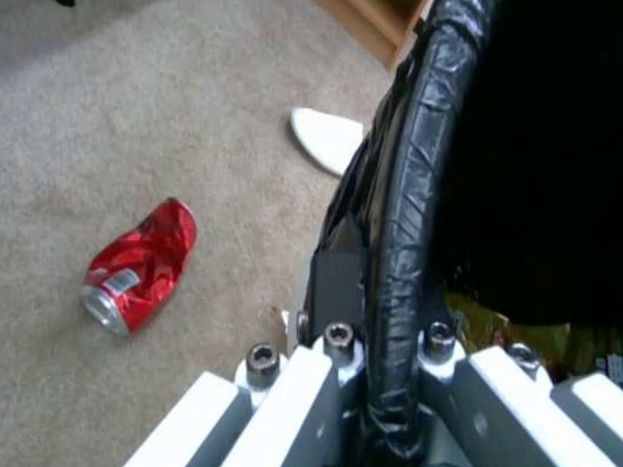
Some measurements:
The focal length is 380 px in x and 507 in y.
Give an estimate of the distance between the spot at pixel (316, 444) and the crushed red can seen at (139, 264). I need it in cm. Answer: 36.9 cm
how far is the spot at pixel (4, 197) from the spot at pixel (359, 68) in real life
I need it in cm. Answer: 80.5 cm
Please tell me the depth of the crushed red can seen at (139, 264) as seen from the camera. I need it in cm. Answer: 39.9 cm
